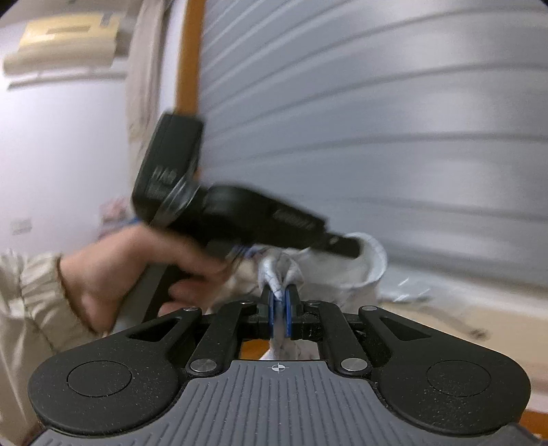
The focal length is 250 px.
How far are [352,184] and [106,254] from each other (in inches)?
17.62

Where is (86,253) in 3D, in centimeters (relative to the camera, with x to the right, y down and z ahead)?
(-15.8, 2.0, 17.2)

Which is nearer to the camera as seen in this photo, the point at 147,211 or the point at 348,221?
the point at 147,211

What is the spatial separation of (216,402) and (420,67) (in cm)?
50.3

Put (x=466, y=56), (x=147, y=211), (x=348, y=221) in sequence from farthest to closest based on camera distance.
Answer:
1. (x=348, y=221)
2. (x=466, y=56)
3. (x=147, y=211)

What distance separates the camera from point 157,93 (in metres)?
1.234

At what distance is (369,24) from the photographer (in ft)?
1.237

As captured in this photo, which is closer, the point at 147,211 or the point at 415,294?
the point at 147,211

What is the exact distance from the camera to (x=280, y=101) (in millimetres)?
617

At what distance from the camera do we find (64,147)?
1.220 metres

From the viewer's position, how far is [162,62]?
115.6 centimetres

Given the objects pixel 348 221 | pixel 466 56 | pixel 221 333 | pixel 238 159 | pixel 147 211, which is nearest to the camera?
pixel 221 333

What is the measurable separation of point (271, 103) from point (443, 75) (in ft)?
1.493

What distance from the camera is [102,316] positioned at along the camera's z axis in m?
0.172

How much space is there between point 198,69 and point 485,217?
1193mm

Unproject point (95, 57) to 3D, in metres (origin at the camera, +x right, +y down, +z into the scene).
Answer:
(-1.288, -1.221, 1.183)

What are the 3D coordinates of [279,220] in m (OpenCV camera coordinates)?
(0.002, -0.006, 0.171)

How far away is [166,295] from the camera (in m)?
0.187

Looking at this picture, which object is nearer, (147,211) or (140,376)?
(140,376)

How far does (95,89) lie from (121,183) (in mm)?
744

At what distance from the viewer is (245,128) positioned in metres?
0.760

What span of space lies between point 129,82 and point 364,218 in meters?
1.589

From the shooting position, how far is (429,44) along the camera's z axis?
30.5 cm
